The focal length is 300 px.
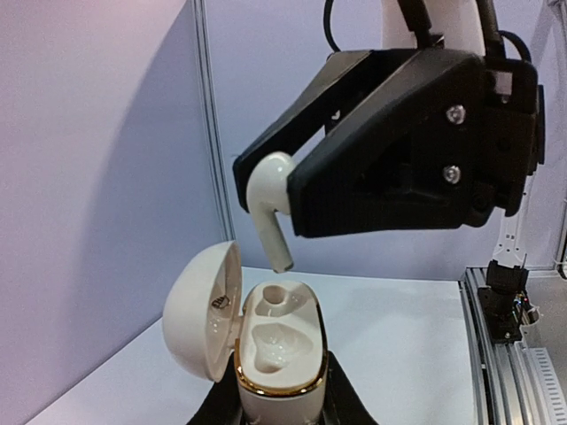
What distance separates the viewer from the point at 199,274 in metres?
0.08

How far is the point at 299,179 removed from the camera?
2.69 inches

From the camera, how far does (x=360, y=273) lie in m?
0.84

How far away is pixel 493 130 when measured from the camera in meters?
0.08

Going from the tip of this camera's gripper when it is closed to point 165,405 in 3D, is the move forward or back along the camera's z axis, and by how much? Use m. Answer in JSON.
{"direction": "forward", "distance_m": 0.322}

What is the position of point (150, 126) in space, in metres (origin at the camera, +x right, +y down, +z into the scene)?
(-0.320, -0.201, 0.671)

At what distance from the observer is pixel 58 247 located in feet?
1.49

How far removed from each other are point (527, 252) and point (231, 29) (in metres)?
1.07

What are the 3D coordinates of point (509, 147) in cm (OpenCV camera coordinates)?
(8.2, -2.2, 8.5)

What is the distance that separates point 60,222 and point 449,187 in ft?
1.96

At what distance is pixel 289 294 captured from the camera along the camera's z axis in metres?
0.09

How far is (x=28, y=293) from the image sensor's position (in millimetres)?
386

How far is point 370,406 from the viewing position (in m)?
0.39

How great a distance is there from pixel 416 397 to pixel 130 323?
610 millimetres

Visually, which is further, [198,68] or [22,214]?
[198,68]

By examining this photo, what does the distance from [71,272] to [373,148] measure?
606 millimetres

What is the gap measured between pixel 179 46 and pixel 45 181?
1.768 ft

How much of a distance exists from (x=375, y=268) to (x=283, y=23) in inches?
28.92

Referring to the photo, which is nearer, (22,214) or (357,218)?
(357,218)

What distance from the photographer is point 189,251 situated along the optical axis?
81.6 cm

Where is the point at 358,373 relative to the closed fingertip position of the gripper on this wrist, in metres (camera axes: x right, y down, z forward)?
(0.135, 0.236, 0.370)

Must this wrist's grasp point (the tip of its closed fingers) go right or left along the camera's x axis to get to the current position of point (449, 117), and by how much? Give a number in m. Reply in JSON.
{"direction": "right", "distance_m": 0.051}

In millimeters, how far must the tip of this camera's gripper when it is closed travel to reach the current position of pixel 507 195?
105

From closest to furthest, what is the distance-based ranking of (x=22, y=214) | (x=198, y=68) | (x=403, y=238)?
(x=22, y=214) → (x=403, y=238) → (x=198, y=68)

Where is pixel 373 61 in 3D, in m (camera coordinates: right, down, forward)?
(0.036, -0.058, 0.105)

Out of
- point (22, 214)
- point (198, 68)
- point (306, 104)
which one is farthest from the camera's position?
point (198, 68)
